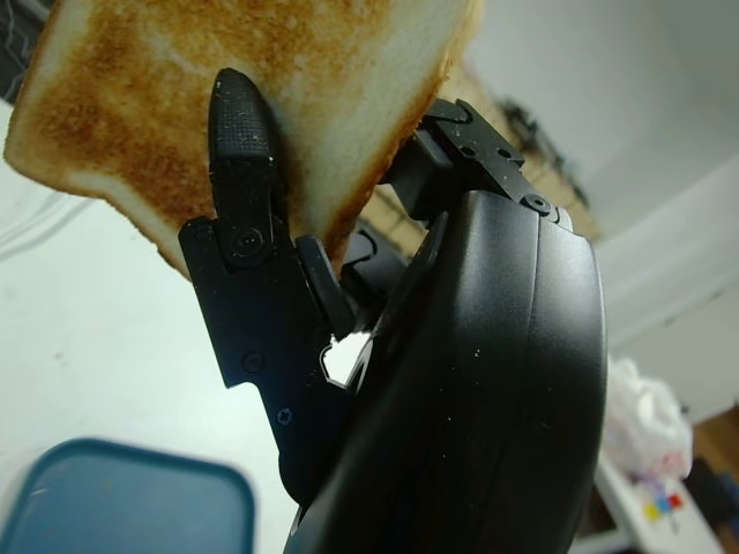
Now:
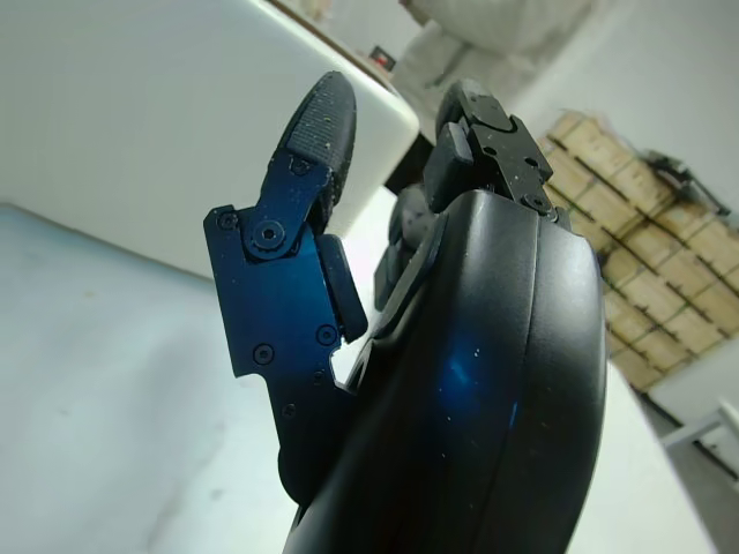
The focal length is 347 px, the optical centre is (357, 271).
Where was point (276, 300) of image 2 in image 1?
moved
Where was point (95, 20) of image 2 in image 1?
out of view
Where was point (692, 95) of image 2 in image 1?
[542, 54]
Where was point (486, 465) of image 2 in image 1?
on the gripper
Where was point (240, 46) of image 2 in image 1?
out of view
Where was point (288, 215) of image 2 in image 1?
moved
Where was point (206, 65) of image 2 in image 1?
out of view
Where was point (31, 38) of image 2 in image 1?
out of view
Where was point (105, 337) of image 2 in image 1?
out of view
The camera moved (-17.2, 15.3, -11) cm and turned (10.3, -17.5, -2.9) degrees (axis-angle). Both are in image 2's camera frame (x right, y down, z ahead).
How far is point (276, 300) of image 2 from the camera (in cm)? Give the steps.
Same point in image 1: it moved, so can't triangulate
Depth by eye ≈ 7.2 cm
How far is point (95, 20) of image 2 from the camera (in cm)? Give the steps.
Same point in image 1: out of view, so can't triangulate
Depth by eye ≈ 14.5 cm
